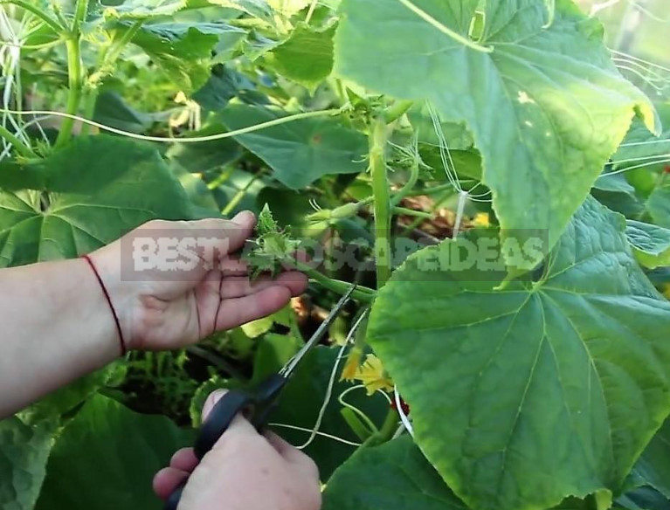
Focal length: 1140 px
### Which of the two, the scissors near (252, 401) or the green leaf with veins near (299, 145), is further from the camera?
The green leaf with veins

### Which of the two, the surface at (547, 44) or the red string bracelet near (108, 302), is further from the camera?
The red string bracelet near (108, 302)

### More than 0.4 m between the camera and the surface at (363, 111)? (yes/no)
Yes

